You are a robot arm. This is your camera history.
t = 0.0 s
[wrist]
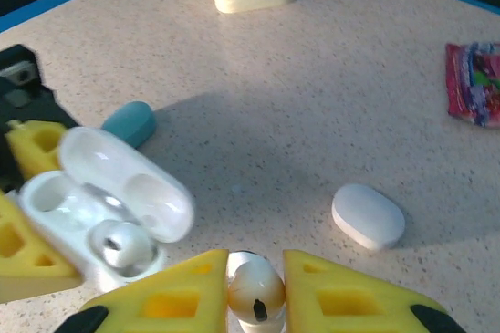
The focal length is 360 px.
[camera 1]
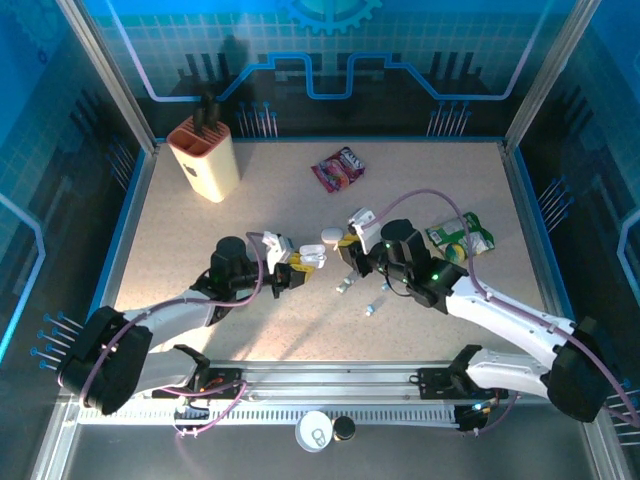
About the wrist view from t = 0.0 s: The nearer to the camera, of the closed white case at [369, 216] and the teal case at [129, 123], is the closed white case.
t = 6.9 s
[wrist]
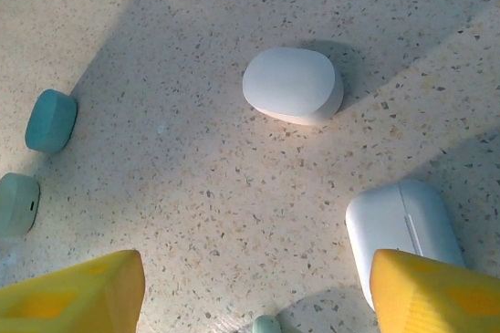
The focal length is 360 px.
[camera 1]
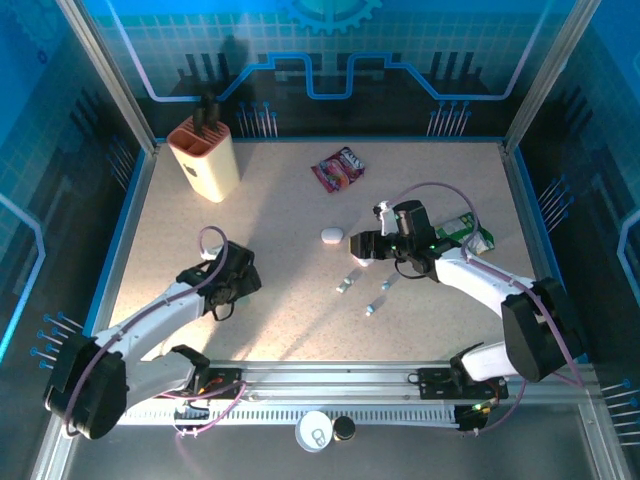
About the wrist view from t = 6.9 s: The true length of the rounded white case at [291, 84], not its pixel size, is 6 cm.
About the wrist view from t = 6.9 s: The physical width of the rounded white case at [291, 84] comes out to 4 cm.
